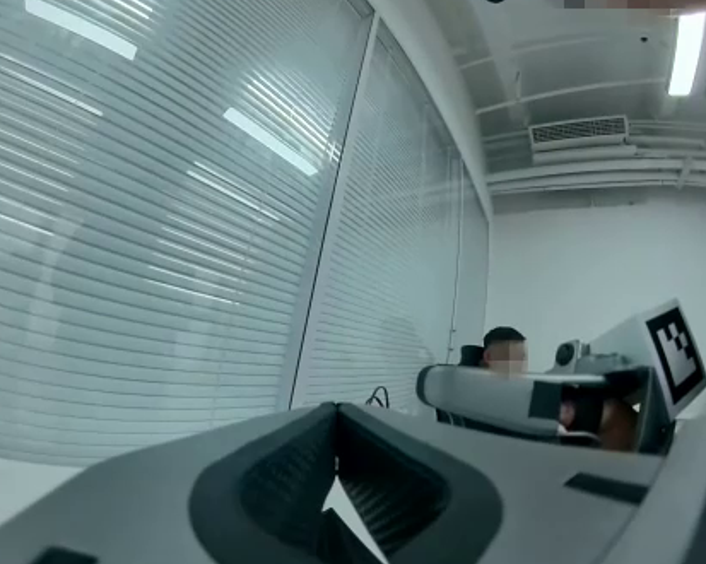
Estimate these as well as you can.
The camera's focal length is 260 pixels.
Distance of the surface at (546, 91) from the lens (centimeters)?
That's 181.8cm.
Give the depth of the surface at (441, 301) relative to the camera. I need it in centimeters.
I'd say 126.7cm.
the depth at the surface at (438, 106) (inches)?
Approximately 50.2in.
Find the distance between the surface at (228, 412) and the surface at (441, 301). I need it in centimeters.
Best guess: 109.1cm.
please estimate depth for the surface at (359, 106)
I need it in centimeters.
The depth is 70.1cm.
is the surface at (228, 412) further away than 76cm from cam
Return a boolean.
False
